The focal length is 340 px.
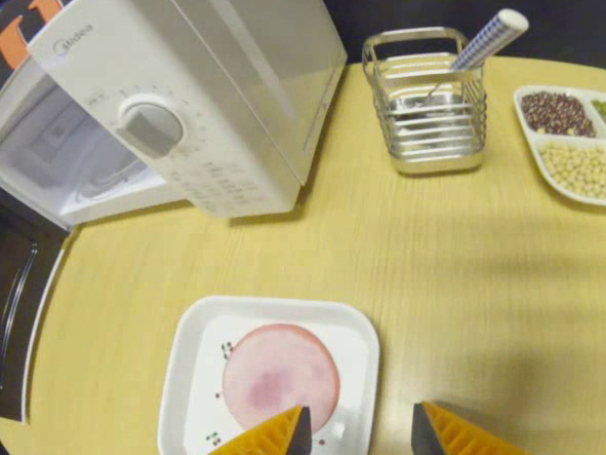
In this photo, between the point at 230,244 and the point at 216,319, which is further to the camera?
the point at 230,244

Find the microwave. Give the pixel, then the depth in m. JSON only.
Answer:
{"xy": [201, 100], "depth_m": 0.155}

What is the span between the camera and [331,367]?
17.4 centimetres

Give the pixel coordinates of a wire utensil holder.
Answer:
(428,100)

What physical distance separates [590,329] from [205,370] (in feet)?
0.842

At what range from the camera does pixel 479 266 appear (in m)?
0.178

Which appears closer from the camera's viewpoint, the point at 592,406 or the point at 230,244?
the point at 592,406

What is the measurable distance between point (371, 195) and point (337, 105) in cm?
16.6

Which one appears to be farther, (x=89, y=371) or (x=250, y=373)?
(x=89, y=371)

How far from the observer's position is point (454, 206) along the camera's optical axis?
20.8 cm

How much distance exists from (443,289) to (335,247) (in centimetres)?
8.2

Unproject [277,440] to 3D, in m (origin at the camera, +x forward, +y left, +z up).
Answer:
(0.101, 0.013, -0.090)

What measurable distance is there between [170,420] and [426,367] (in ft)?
0.593

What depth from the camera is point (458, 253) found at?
0.189 metres

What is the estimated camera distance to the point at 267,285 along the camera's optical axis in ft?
0.768

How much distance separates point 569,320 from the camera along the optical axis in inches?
5.30

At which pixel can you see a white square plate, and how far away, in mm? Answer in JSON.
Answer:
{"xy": [201, 388], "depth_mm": 202}

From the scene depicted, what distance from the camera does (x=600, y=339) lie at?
119mm

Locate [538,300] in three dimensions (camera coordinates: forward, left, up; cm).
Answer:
(15.0, -13.5, -4.3)

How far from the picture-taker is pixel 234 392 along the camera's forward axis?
0.186 m
